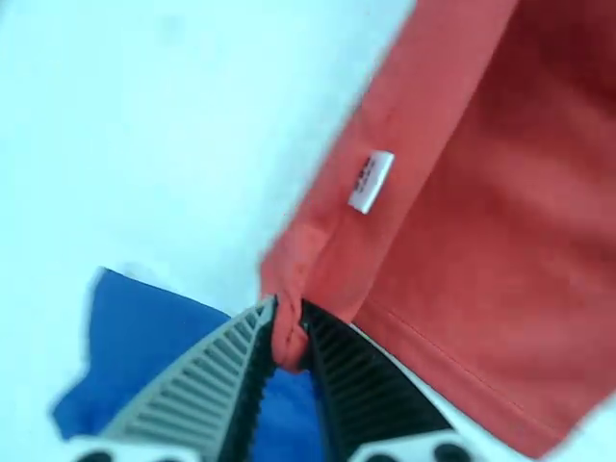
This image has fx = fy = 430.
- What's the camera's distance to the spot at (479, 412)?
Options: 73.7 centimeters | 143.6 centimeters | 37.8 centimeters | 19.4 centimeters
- 19.4 centimeters
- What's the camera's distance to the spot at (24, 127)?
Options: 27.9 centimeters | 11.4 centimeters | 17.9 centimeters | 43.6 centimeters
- 27.9 centimeters
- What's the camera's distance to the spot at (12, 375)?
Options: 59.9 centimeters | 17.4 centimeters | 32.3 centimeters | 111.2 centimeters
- 32.3 centimeters
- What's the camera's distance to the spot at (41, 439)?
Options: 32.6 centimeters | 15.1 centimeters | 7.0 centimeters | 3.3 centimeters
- 32.6 centimeters
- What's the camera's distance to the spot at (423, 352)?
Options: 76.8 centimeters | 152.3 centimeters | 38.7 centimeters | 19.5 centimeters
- 19.5 centimeters
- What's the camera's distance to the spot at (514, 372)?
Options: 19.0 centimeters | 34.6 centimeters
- 19.0 centimeters
